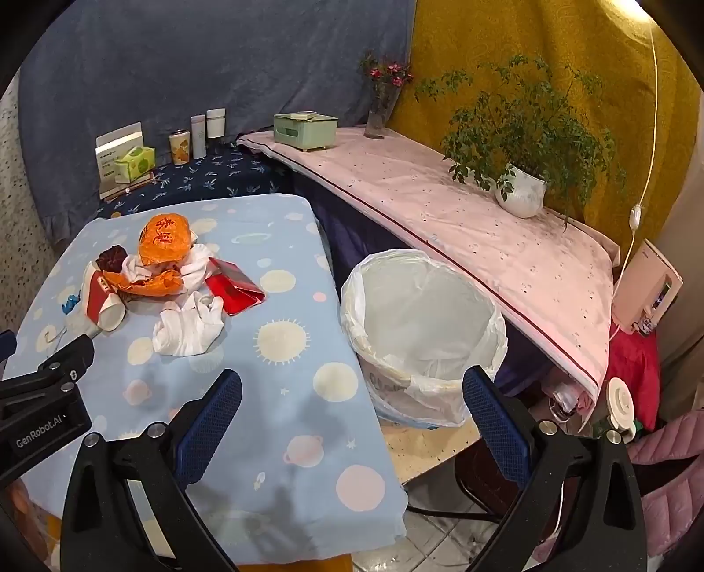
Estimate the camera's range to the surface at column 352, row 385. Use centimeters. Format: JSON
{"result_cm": 29.1}
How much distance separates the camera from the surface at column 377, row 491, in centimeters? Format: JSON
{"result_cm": 21.0}
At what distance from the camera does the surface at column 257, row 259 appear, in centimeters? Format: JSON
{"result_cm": 42.2}
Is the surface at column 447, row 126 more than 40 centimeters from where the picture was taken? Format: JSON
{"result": true}
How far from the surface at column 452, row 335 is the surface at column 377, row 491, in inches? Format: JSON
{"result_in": 13.3}
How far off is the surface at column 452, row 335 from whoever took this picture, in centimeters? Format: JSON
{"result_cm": 48.5}
